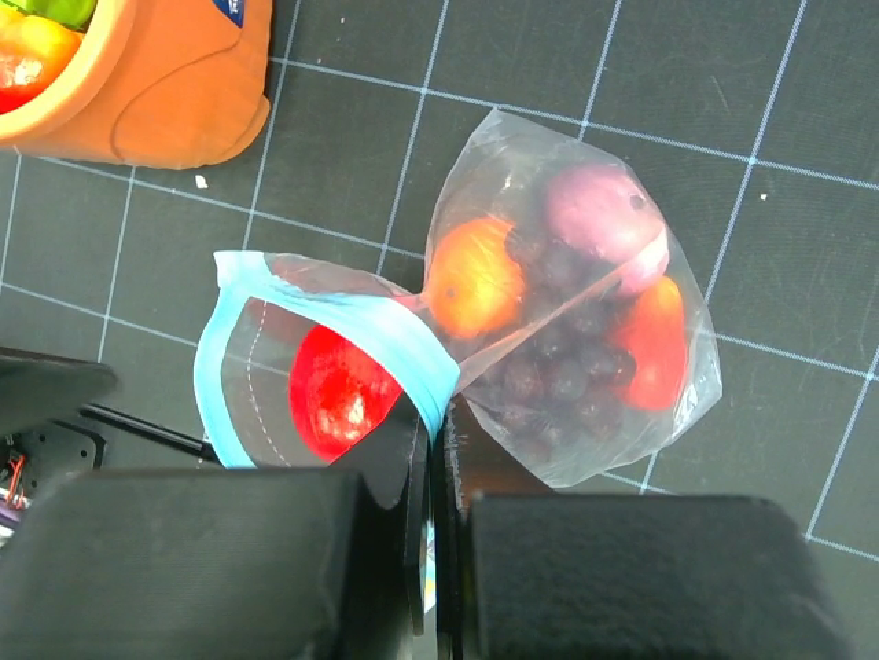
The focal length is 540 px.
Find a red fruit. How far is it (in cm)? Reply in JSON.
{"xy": [651, 330], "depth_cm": 32.7}
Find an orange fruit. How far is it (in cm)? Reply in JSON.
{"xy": [474, 288], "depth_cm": 31.0}
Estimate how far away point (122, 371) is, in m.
0.42
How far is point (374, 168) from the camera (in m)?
0.37
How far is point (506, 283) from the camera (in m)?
0.32
